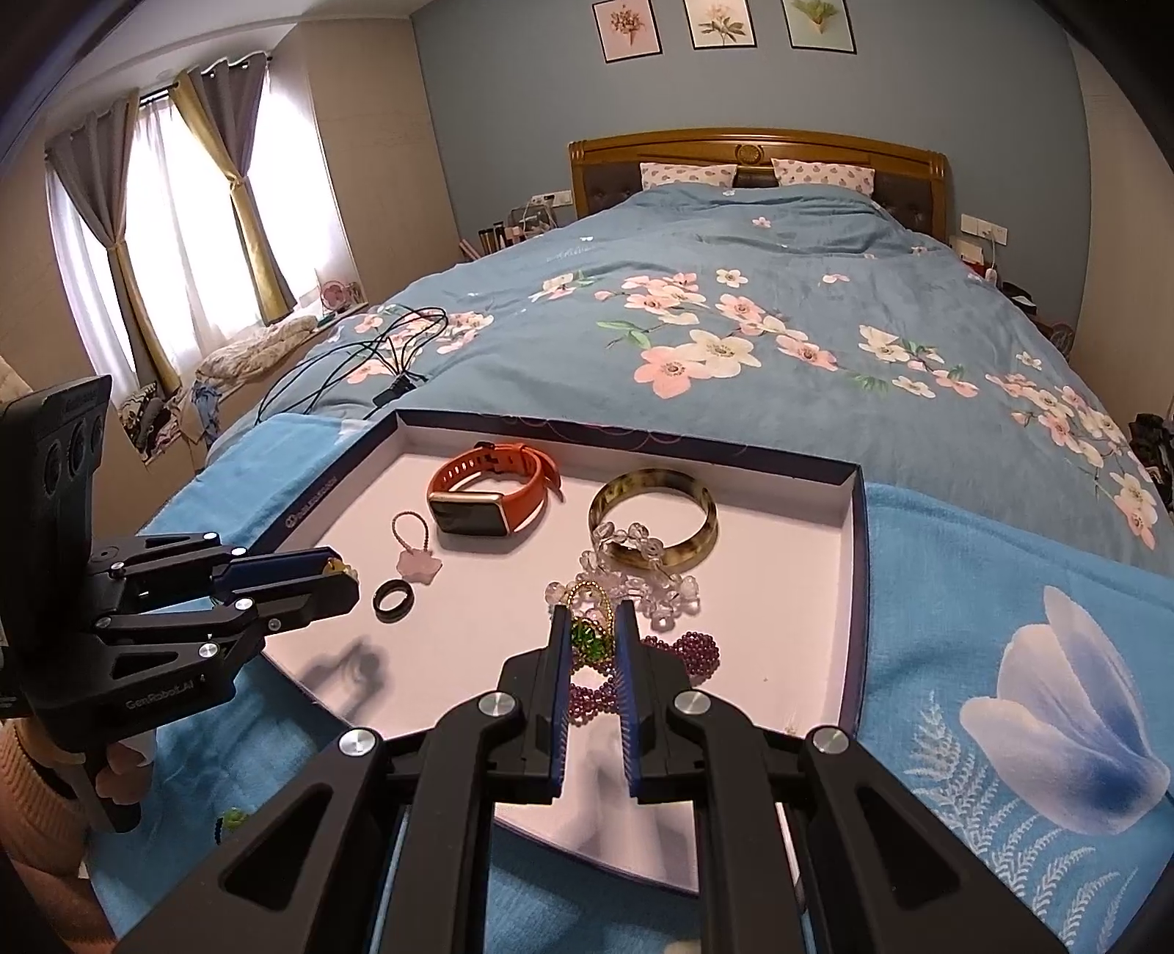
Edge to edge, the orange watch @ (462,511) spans 2.9 inches.
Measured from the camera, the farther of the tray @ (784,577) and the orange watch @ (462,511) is the orange watch.
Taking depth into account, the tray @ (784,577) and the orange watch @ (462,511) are 6.1 inches apart.
